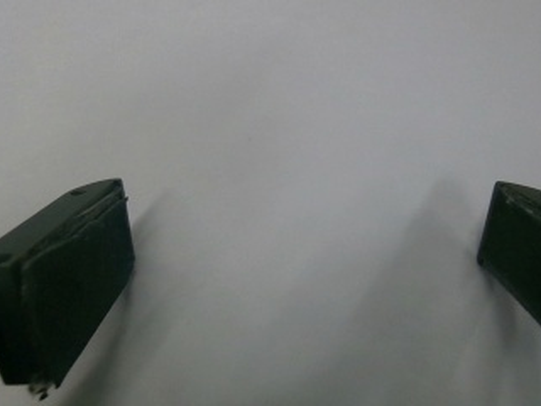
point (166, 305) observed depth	0.10 m
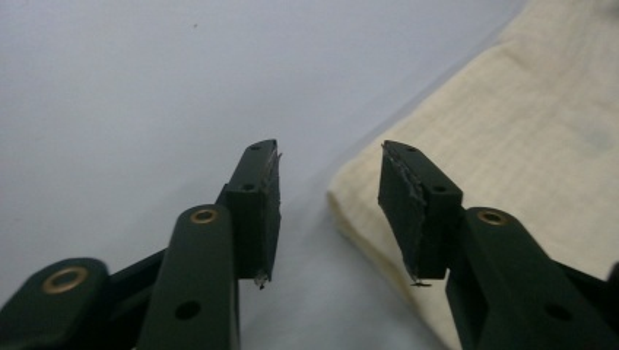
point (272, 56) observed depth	0.18 m
